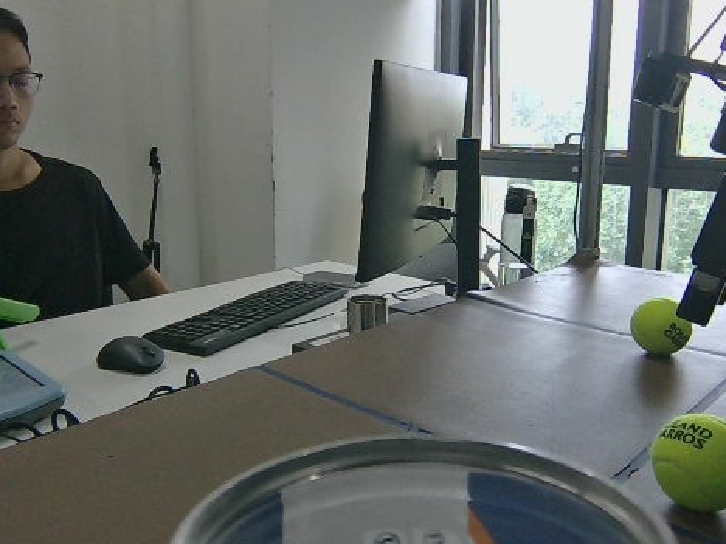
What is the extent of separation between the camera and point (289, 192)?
245.9 cm

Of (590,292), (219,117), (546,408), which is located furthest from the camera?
(219,117)

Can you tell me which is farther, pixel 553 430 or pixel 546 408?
pixel 546 408

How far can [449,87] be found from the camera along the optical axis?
4.281ft

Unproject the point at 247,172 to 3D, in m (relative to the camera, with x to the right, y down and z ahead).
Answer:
(-0.396, -0.340, 2.463)

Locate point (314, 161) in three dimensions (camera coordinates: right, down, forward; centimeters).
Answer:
(-17.2, -38.8, 253.1)

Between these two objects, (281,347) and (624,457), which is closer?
(624,457)

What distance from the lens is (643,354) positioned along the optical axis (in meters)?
0.850

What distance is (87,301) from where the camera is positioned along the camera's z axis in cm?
150.5

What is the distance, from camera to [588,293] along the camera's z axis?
1.125 m

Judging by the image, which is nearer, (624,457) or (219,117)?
(624,457)

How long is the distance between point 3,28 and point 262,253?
4.249 ft

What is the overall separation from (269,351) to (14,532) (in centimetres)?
67.5

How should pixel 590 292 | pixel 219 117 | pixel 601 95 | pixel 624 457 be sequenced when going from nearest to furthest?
pixel 624 457 < pixel 590 292 < pixel 601 95 < pixel 219 117

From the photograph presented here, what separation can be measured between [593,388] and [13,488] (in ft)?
1.778

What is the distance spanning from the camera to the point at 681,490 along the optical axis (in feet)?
1.654

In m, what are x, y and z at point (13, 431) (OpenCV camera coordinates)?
(-0.420, 0.192, 0.866)

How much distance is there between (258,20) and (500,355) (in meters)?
1.795

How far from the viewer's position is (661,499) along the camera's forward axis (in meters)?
0.535

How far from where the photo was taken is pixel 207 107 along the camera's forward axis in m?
2.521

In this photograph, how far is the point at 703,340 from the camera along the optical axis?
90.3cm

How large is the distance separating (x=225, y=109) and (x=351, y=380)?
1.891 metres

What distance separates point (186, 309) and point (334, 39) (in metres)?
1.457
